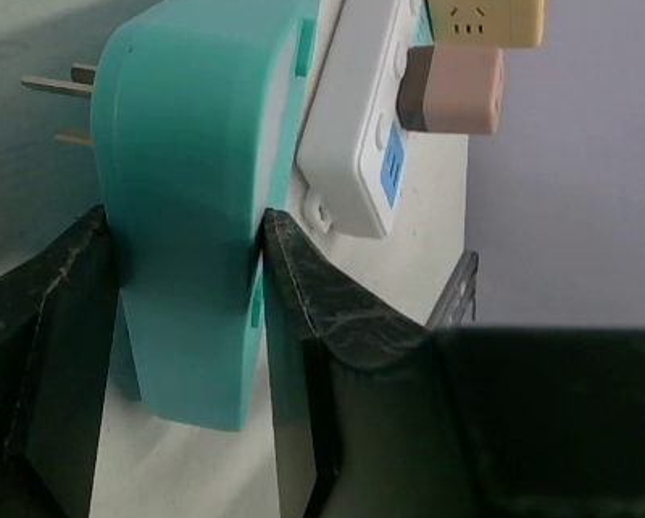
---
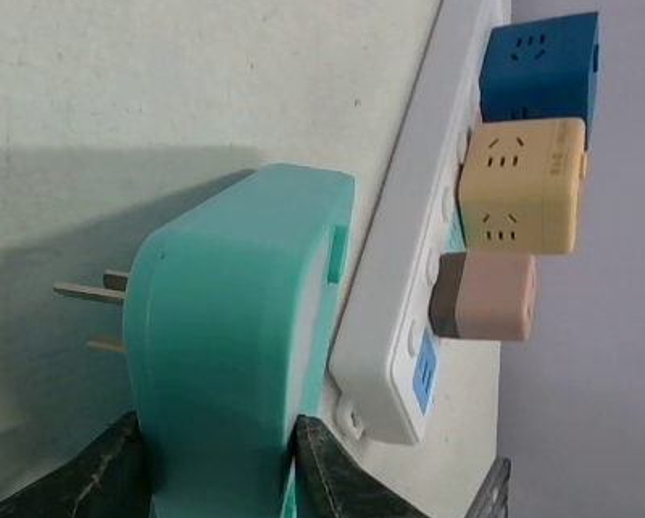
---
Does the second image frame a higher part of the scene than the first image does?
yes
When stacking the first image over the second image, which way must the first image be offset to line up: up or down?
down
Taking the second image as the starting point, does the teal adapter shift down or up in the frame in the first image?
up
